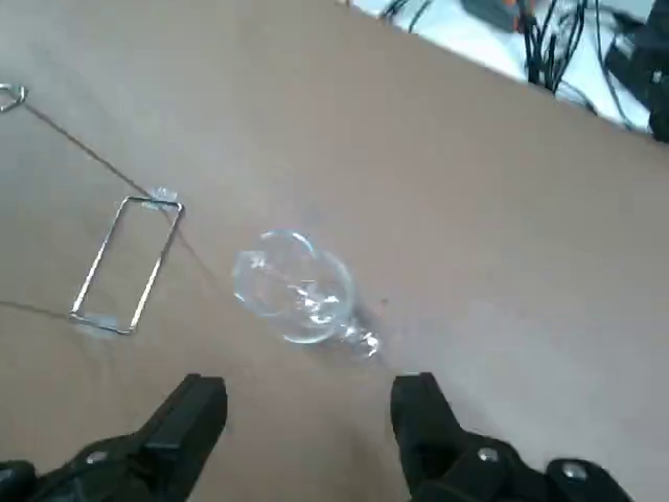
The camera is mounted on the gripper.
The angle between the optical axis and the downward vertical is 28 deg.
